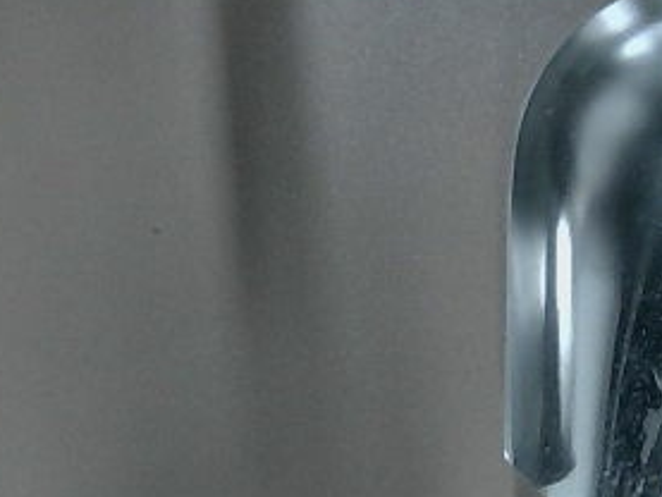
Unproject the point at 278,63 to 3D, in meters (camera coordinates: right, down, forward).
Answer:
(-0.015, -0.054, 0.334)

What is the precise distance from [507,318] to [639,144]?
0.058 m

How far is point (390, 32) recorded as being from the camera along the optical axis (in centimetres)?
32.9

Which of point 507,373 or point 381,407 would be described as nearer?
point 507,373

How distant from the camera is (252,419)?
0.324m

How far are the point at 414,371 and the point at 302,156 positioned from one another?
71 millimetres

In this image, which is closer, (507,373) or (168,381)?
(507,373)

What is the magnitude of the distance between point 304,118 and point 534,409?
11.0 cm

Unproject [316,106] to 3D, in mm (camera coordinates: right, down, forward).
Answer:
(-4, -42, 331)

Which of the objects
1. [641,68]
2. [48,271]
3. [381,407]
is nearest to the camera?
[641,68]

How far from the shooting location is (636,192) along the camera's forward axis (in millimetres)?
285

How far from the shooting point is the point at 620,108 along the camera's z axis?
283mm

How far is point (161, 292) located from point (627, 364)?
137mm

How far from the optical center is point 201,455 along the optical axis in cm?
32.6

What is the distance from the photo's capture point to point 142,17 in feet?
1.126

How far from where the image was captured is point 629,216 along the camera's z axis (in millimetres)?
286

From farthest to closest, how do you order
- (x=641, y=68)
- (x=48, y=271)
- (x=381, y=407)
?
(x=48, y=271), (x=381, y=407), (x=641, y=68)

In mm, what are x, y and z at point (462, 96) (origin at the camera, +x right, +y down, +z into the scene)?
(38, -44, 323)

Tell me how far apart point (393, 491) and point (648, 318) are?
0.291 feet

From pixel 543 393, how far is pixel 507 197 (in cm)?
6.1

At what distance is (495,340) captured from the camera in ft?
1.034

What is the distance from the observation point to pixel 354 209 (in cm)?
32.5
